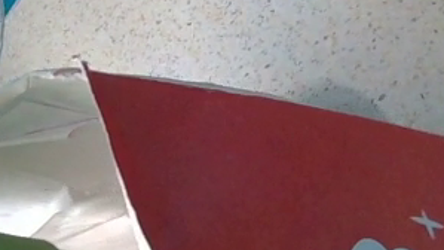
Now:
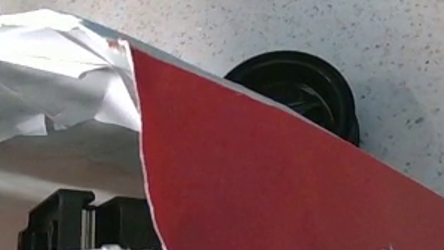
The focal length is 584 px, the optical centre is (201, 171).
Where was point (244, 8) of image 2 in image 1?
[197, 34]
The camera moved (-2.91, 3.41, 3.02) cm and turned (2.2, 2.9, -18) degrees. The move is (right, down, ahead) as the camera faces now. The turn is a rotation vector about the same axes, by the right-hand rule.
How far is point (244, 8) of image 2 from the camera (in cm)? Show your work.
Match in image 1: (197, 34)
Lens distortion: small
With the camera's turn undone = (197, 34) rotated by (-2.2, -2.9, 18) degrees = (207, 58)
Parallax in y = 58 - 8 = 50 px
Pixels from centre = 58 - 171 = -113 px
Depth = (focal length · move down - pixels from centre · move ahead) / parallax = (584 · 3.41 - (-113) · 3.02) / 50 = (1991.44 - (-341.26)) / 50 = 2332.7 / 50 = 46.7 cm
